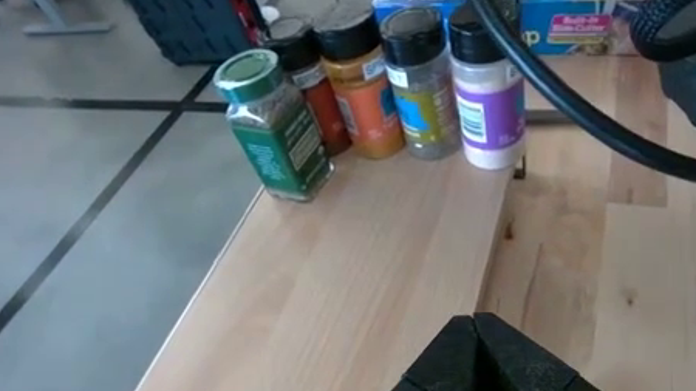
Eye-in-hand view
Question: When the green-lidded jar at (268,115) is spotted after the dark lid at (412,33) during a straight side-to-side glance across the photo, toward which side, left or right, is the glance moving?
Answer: left

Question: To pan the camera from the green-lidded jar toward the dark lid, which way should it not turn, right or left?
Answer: left

